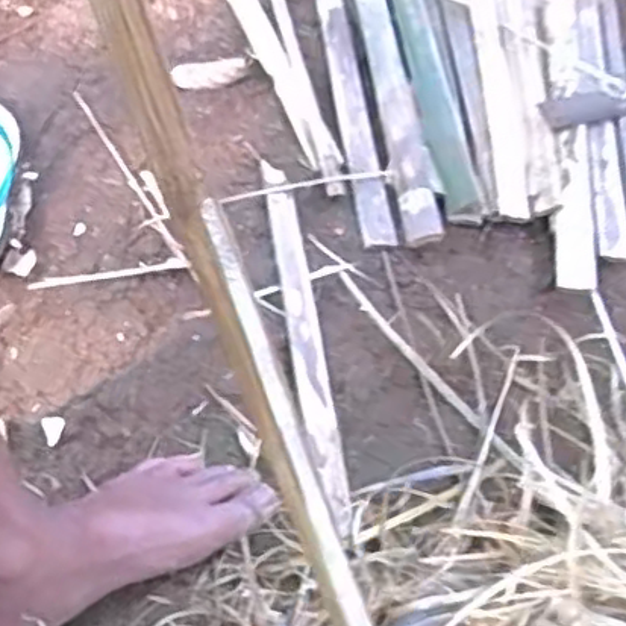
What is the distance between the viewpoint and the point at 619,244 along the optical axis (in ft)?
2.724

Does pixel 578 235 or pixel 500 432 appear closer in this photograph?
pixel 500 432

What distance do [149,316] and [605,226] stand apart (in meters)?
0.417

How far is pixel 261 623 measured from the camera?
0.549 meters

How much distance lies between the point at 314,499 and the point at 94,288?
367 millimetres

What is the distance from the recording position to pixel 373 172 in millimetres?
857

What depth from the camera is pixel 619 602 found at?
0.580 meters

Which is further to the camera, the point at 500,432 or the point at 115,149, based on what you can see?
the point at 115,149

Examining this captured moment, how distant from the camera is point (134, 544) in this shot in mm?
549

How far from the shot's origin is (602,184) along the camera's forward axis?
872mm

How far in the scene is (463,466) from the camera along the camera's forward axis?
667 mm

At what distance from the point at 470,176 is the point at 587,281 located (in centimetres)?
14.2

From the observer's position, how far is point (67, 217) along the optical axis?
799 millimetres

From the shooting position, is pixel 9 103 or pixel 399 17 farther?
pixel 399 17

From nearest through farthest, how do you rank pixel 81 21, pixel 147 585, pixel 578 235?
1. pixel 147 585
2. pixel 578 235
3. pixel 81 21

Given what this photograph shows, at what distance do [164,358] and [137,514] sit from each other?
0.182 metres

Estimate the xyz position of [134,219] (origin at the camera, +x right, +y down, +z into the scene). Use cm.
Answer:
(-16.8, -8.8, 80.0)

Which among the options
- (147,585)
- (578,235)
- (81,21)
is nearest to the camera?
(147,585)

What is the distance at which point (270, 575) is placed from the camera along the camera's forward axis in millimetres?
602

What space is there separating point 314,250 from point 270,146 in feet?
0.461

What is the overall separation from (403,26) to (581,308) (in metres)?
0.383

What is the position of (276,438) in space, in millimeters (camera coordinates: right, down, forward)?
(-19, 61, 427)

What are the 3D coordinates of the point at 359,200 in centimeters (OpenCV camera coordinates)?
(4.0, -10.4, 83.3)
